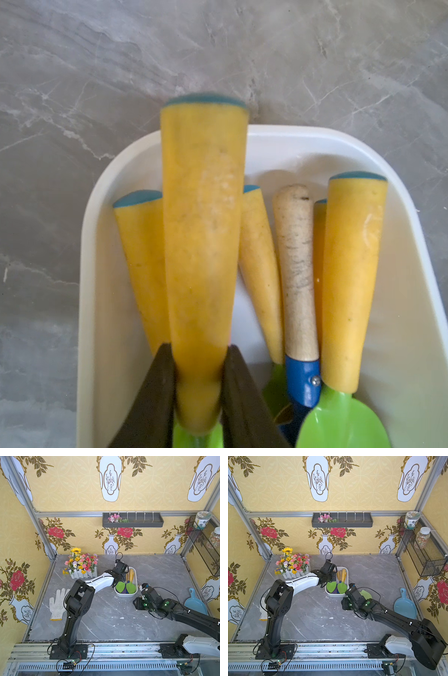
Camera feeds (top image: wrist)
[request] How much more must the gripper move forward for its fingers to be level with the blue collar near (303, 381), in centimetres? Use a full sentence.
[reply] Projected onto the approach axis, the distance from the fingertips to the blue collar near (303, 381) comes to 1.9 centimetres.
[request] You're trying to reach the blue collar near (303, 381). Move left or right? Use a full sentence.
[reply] Relative to the end effector, the blue collar near (303, 381) falls on the right.
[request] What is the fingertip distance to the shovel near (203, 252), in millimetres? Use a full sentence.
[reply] The shovel near (203, 252) is located 49 millimetres from the end effector's fingertips.
